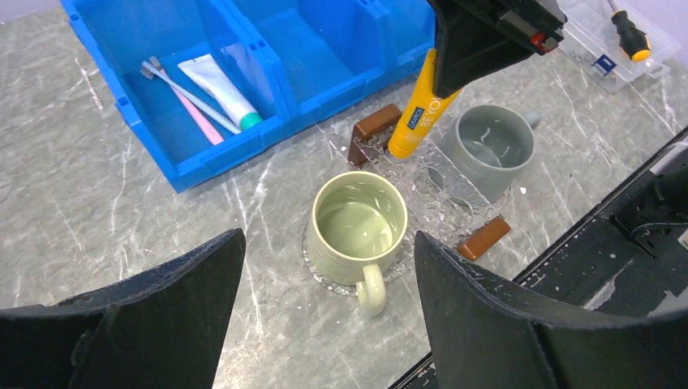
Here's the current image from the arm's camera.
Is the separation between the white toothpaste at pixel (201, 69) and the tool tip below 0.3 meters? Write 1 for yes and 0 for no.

0

